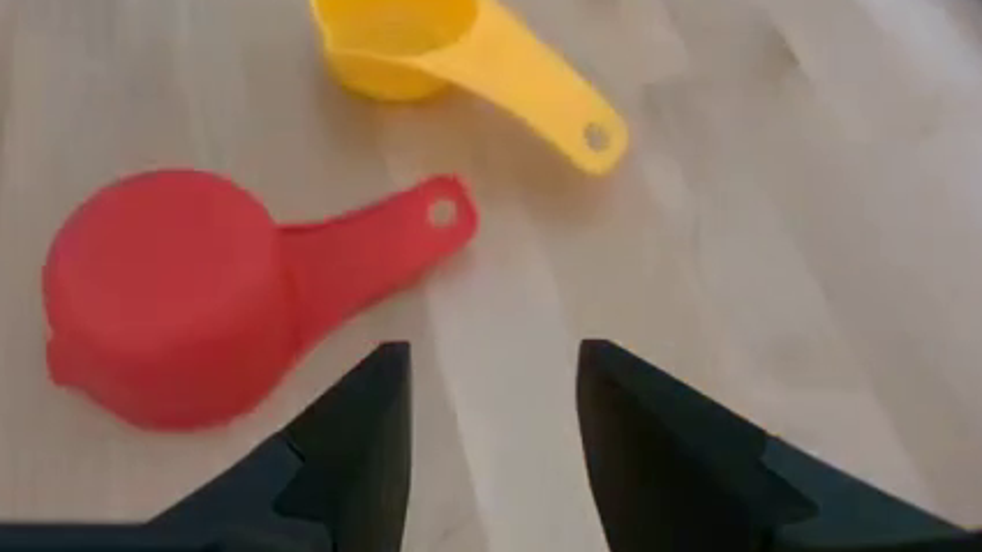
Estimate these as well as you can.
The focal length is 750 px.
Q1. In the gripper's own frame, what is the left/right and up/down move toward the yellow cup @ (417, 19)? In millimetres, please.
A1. Left: 12 millimeters / up: 34 millimeters.

